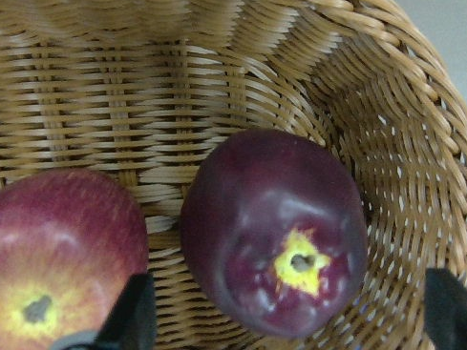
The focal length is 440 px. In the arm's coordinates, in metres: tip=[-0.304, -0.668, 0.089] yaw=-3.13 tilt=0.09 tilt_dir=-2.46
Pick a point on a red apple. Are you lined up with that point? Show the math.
Red apple: pixel (45, 254)
Spot straight below the gripper: (286, 280)
Offset right in the picture ≈ -0.086 m
Offset up in the picture ≈ 0.012 m
Picture right, in the arm's axes = (cos(yaw), sin(yaw)) = (cos(-3.13), sin(-3.13)) = (-1.000, -0.012)
Picture up, in the arm's axes = (-sin(yaw), cos(yaw)) = (0.012, -1.000)
Move = offset right · picture right + offset up · picture up = -0.086 · (-1.000, -0.012) + 0.012 · (0.012, -1.000) = (0.086, -0.011) m
Target = tip + move = (-0.304, -0.668) + (0.086, -0.011) = (-0.218, -0.679) m
Distance to move = √(0.086² + (-0.011)²) = 0.087 m
Lined up (within 0.02 m)? 0.087 ≥ 0.02, so no
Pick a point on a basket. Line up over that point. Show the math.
Basket: pixel (115, 45)
Spot straight below the gripper: (286, 280)
Offset right in the picture ≈ -0.074 m
Offset up in the picture ≈ 0.093 m
Picture right, in the arm's axes = (cos(yaw), sin(yaw)) = (cos(-3.13), sin(-3.13)) = (-1.000, -0.012)
Picture up, in the arm's axes = (-sin(yaw), cos(yaw)) = (0.012, -1.000)
Move = offset right · picture right + offset up · picture up = -0.074 · (-1.000, -0.012) + 0.093 · (0.012, -1.000) = (0.075, -0.092) m
Target = tip + move = (-0.304, -0.668) + (0.075, -0.092) = (-0.229, -0.760) m
Distance to move = √(0.075² + (-0.092)²) = 0.119 m
Lined up before moving (within 0.02 m)? 0.119 ≥ 0.02, so no
